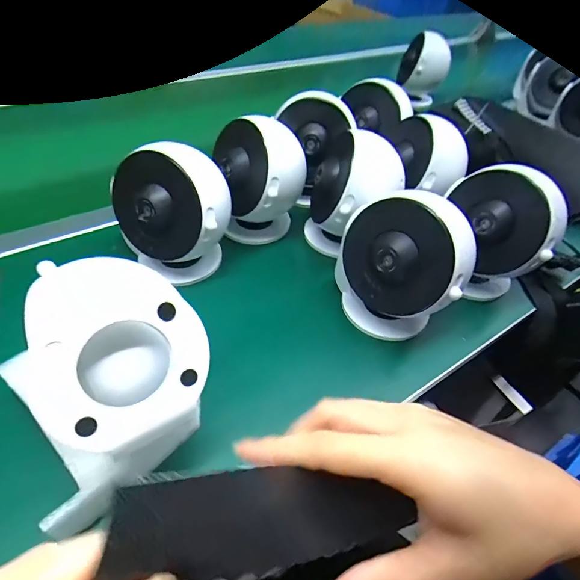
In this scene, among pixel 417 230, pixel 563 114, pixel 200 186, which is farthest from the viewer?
pixel 563 114

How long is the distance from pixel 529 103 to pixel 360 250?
0.663 m

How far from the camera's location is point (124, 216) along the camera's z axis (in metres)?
0.353

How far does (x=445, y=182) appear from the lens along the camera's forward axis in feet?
1.348

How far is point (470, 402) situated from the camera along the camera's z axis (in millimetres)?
552

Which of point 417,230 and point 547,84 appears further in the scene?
point 547,84

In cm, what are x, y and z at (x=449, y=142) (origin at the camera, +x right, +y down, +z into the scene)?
(17.2, -15.9, 40.8)

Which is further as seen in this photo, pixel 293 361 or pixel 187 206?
pixel 293 361

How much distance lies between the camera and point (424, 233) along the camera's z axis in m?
0.291

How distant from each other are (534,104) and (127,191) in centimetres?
76.7

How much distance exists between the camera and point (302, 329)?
1.331 feet

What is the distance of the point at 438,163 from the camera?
0.398 meters

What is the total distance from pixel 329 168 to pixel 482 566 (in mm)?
340

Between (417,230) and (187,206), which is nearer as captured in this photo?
(417,230)

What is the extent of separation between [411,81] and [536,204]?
0.527m

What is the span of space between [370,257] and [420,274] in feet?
0.152

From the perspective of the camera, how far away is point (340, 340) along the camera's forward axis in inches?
15.19

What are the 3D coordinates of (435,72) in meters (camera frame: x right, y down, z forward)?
(0.280, -0.419, 0.727)

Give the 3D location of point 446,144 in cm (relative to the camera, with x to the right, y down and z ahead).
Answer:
(16.9, -15.7, 40.6)

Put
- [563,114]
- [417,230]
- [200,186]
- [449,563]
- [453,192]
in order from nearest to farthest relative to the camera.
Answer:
1. [449,563]
2. [417,230]
3. [200,186]
4. [453,192]
5. [563,114]

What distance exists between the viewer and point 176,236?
0.344 meters

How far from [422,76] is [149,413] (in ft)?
2.553

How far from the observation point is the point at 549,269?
1.419 feet
